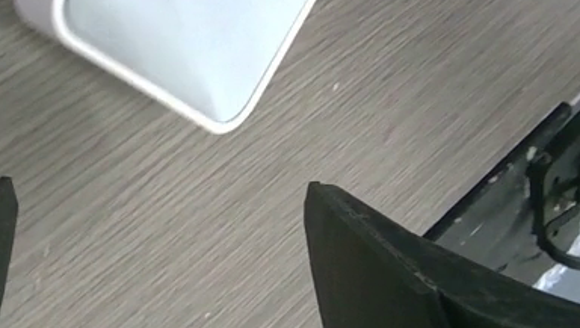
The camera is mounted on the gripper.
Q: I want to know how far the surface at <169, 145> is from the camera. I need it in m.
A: 0.194 m
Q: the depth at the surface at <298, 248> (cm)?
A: 25.9 cm
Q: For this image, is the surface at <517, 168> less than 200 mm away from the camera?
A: Nope
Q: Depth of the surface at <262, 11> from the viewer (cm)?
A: 17.0 cm
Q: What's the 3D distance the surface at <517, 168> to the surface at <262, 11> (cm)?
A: 23.1 cm
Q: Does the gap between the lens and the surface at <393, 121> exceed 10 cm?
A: Yep
